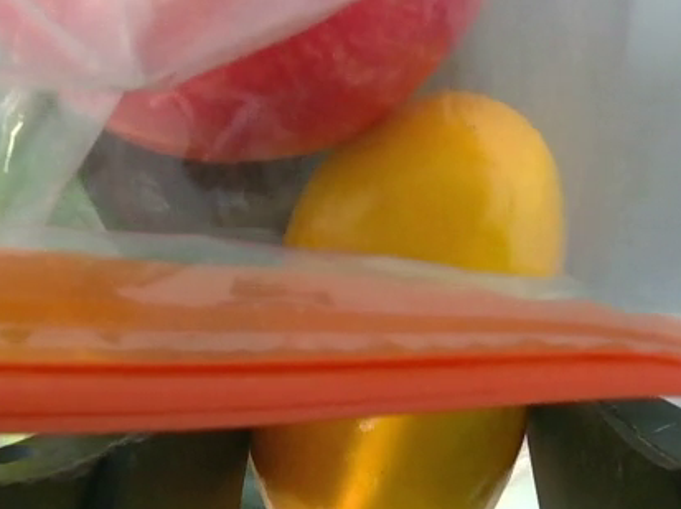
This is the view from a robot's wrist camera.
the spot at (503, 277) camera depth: 11 centimeters
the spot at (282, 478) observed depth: 12 centimeters
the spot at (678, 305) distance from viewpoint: 14 centimeters
